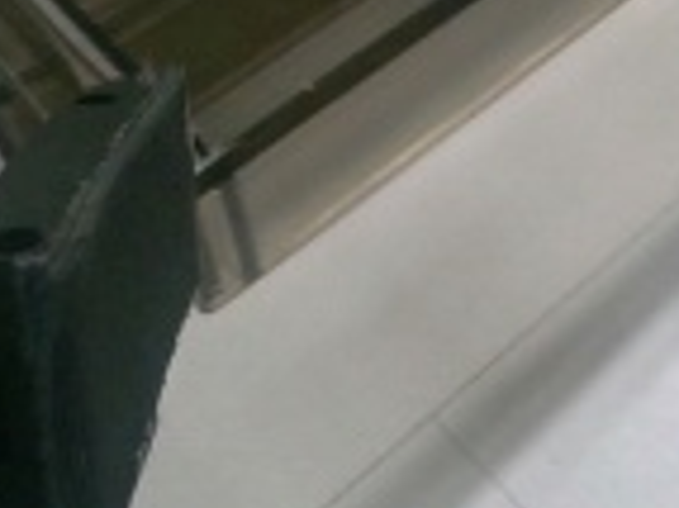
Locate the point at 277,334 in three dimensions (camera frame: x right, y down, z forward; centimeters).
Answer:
(-1.1, 1.5, 19.9)

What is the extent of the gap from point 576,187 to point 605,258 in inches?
0.70

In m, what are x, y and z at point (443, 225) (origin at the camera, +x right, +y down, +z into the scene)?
(0.022, -0.006, 0.209)

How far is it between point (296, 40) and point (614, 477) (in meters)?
0.12

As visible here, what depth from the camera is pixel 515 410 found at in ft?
0.62

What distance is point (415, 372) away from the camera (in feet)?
0.64

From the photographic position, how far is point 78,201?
0.271ft

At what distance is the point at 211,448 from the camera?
0.621 feet

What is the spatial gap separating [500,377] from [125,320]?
0.379 ft

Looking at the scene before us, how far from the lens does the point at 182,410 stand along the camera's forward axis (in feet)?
0.63

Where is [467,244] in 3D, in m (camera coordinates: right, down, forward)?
(0.026, -0.002, 0.207)

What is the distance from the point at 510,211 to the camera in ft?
0.69

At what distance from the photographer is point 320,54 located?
231mm

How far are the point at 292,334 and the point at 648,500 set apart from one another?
73 millimetres

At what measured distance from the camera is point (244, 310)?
0.662 feet

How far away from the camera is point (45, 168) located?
87 millimetres
